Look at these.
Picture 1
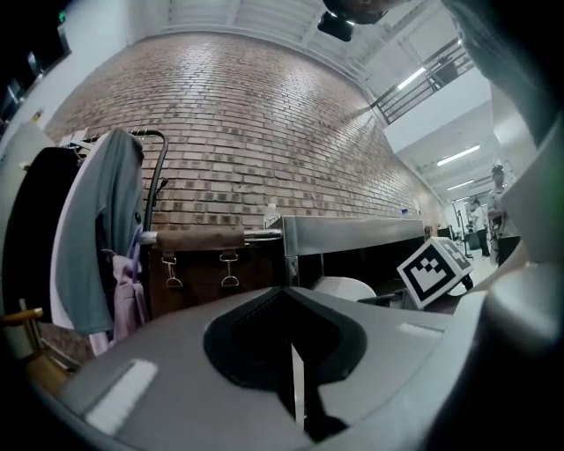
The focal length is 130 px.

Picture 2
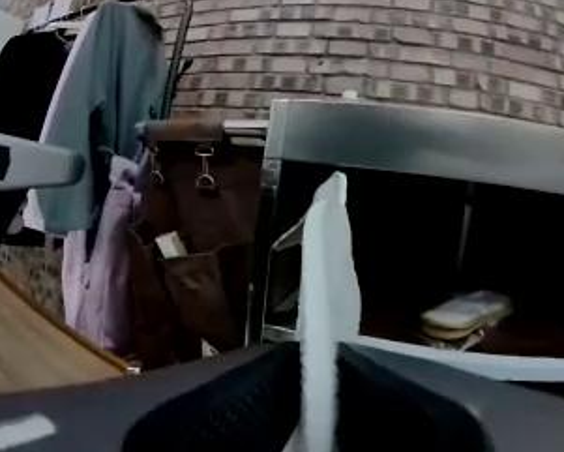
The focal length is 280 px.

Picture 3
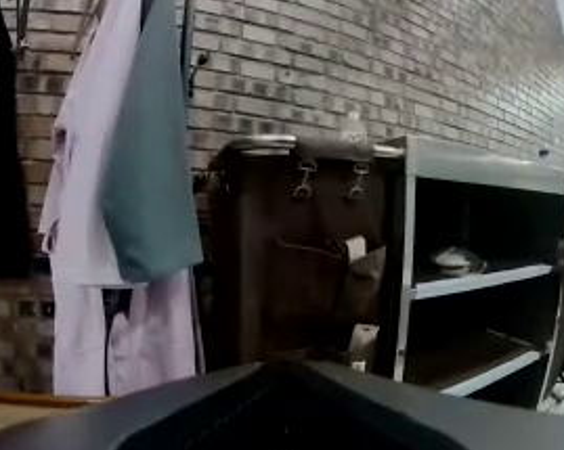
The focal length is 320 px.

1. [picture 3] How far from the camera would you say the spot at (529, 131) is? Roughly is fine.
164 centimeters
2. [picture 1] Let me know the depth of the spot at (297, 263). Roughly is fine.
24 centimeters
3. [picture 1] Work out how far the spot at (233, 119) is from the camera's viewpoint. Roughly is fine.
78 centimeters
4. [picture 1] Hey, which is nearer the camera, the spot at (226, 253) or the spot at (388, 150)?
The spot at (226, 253)
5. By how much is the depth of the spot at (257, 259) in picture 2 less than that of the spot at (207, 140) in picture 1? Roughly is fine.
31 centimeters
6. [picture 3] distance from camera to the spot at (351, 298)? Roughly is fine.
54 centimeters
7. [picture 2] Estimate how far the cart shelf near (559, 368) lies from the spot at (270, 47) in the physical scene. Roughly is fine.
104 centimeters
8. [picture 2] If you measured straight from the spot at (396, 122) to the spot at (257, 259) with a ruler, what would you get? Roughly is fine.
24 centimeters
